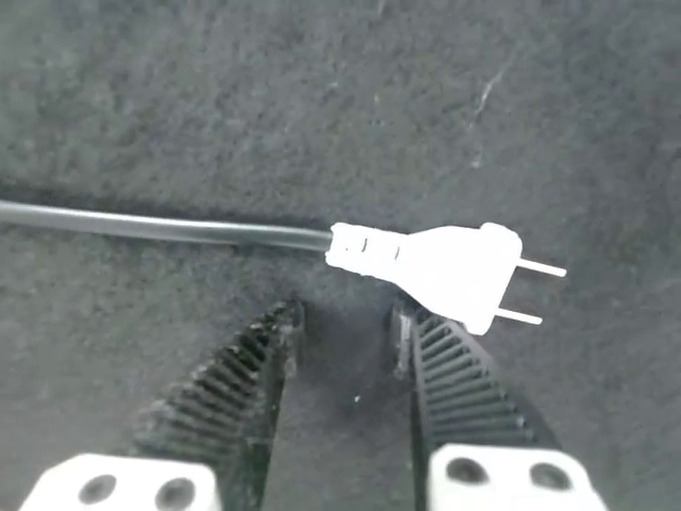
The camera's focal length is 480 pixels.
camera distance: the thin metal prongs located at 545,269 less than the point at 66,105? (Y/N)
N
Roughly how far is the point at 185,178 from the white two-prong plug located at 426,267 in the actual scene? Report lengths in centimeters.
5.6 cm
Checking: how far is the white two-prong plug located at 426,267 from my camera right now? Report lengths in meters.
0.109 m
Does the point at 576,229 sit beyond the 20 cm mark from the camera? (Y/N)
N
